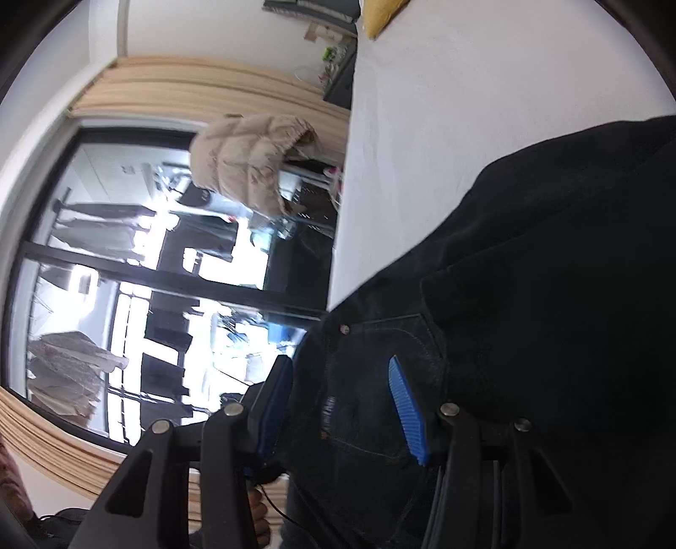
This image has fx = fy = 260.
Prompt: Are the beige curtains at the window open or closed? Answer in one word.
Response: Open

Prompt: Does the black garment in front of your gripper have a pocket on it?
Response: Yes, it does.

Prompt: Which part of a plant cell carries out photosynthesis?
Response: The chloroplast

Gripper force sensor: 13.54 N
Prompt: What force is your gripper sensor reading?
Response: The gripper force sensor reads 13.54 N.

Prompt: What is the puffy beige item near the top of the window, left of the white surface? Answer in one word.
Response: Jacket

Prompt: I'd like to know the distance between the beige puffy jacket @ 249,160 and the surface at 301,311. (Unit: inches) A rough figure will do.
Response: 32

